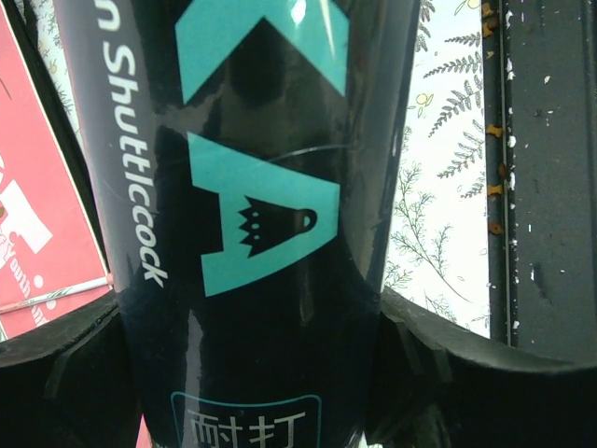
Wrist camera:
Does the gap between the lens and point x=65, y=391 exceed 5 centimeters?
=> Yes.
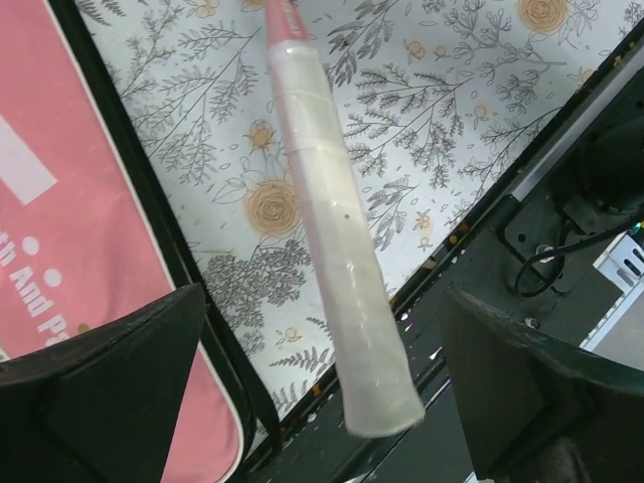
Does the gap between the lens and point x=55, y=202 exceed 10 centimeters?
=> Yes.
